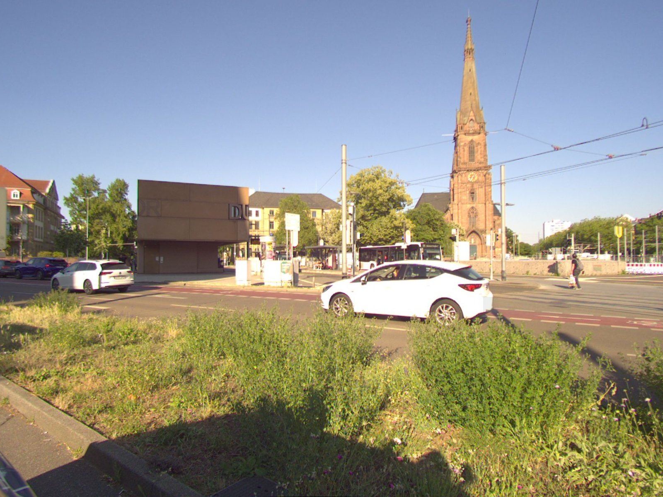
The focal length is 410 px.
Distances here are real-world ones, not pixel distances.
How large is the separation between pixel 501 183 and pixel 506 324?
1908cm

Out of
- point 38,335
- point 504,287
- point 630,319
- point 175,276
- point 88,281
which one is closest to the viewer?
point 38,335

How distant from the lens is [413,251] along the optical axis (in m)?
39.6

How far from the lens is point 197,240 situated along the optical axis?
34.4m

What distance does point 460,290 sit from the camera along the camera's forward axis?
8820mm

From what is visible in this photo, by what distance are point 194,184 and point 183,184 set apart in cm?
89

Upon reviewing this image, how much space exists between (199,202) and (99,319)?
1027 inches

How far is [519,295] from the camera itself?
892 cm

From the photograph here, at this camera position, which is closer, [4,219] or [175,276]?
[4,219]

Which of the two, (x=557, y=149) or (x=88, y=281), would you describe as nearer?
(x=557, y=149)

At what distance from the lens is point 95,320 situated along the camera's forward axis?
939cm

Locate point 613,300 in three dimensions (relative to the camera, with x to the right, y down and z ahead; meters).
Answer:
(10.40, 1.86, 15.71)

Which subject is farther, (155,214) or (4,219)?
(155,214)

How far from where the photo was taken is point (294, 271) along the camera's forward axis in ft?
66.1

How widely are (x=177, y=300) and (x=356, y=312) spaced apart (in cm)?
781

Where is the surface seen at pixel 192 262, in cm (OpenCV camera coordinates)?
(-1286, 123, 3752)

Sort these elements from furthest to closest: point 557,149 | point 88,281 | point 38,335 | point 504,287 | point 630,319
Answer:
point 88,281, point 557,149, point 630,319, point 504,287, point 38,335

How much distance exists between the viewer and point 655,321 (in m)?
10.1

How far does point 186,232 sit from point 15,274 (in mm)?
12352

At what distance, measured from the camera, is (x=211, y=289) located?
20434 millimetres

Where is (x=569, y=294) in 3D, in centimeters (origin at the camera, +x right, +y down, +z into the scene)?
(1043, 194, 1867)

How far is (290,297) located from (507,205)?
17425 millimetres

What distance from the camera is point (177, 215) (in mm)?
33777
